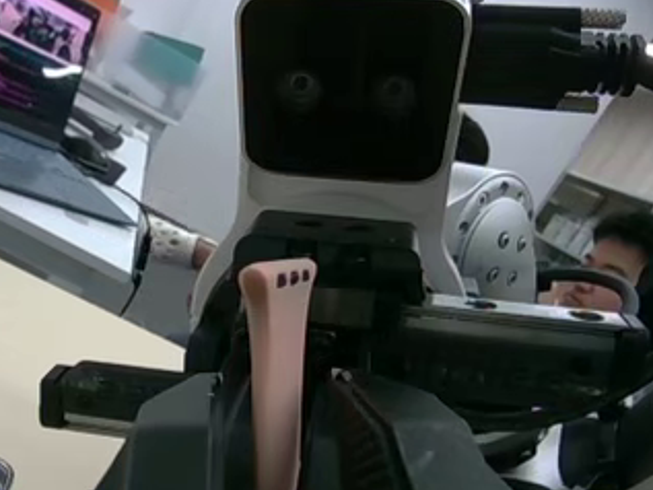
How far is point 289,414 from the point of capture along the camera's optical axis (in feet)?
0.327

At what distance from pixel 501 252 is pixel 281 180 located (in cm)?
16.1

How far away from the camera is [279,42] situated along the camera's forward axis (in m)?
0.155

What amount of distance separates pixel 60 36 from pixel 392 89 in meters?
1.091

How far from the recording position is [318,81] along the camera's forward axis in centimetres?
15.9

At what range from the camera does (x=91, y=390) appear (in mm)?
187

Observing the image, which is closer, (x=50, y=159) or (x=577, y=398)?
(x=577, y=398)

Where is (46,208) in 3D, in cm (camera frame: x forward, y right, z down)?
(94.7, -33.7, -4.4)

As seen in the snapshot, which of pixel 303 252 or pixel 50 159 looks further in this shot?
pixel 50 159

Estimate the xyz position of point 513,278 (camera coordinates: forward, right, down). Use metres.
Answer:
(0.331, 0.073, 0.014)

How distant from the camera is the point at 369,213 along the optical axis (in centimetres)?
17.8

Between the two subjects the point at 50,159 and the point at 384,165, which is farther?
the point at 50,159

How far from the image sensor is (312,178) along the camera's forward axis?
174mm

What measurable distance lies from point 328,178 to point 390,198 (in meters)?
0.014

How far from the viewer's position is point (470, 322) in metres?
0.163

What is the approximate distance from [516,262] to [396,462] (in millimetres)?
264

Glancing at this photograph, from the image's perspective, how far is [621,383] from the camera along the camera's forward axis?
165mm

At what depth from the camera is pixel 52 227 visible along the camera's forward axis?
90.1 centimetres

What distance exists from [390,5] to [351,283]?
5.1cm

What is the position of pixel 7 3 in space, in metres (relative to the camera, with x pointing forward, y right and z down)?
(1.065, -0.427, -0.325)

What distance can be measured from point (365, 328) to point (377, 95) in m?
0.044
